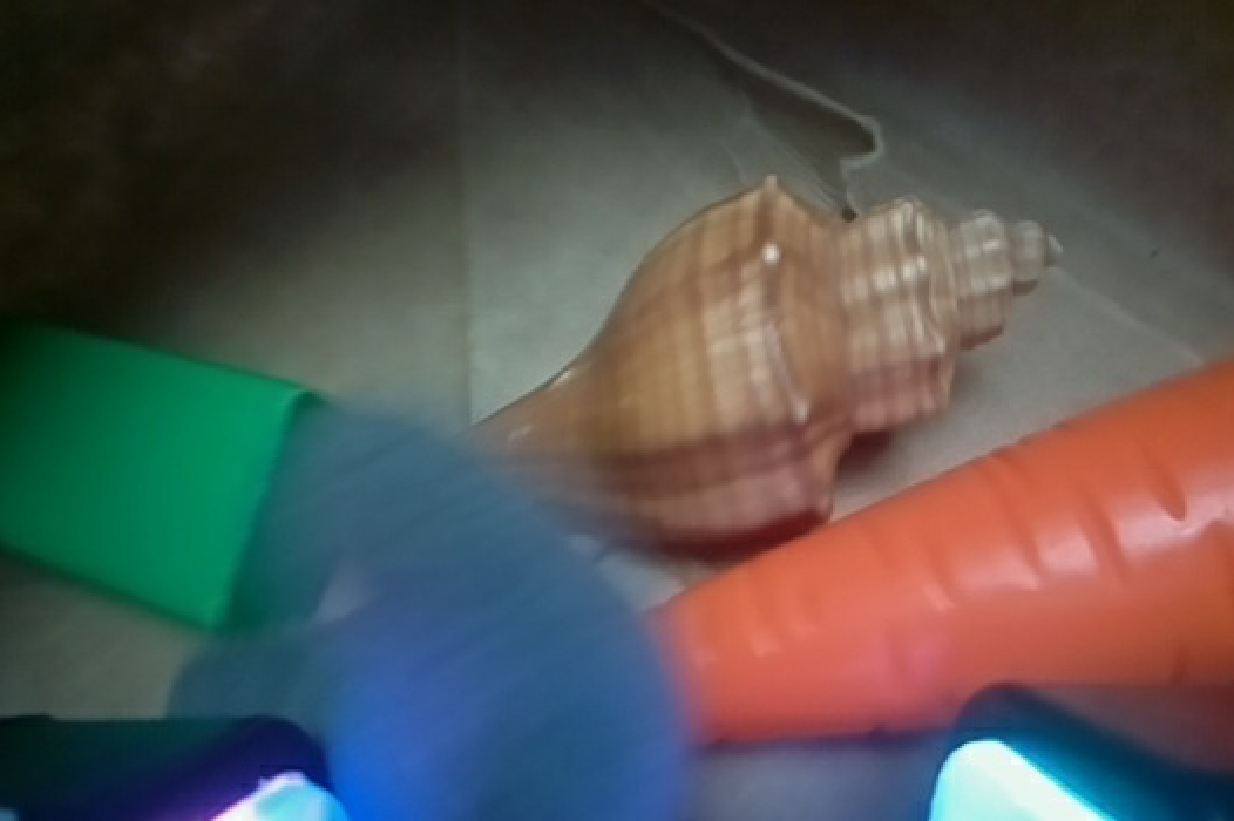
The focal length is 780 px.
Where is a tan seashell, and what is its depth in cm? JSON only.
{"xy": [784, 329], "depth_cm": 7.0}
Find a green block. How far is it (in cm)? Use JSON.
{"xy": [111, 460], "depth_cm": 9.1}
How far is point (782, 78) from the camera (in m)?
0.105
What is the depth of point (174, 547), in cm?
8.7
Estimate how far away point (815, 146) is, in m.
0.103
